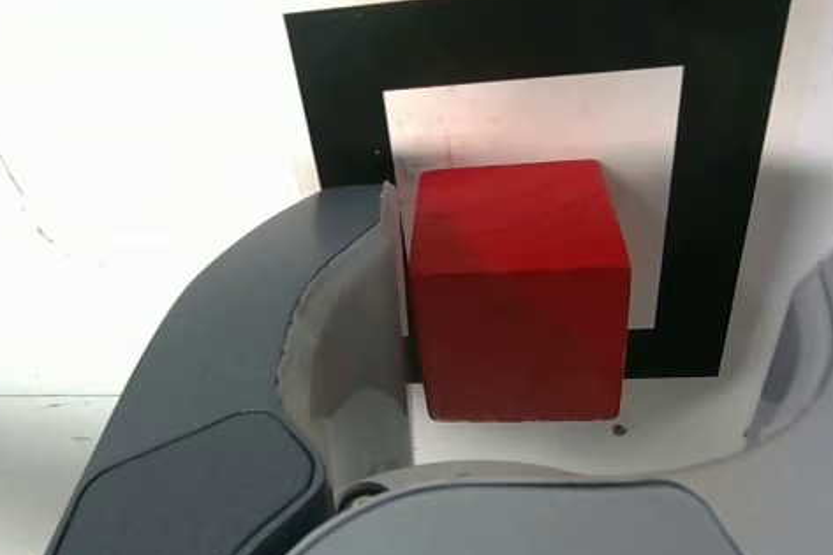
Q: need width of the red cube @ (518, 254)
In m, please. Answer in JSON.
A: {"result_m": 0.038}
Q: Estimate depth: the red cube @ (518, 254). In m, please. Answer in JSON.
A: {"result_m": 0.123}
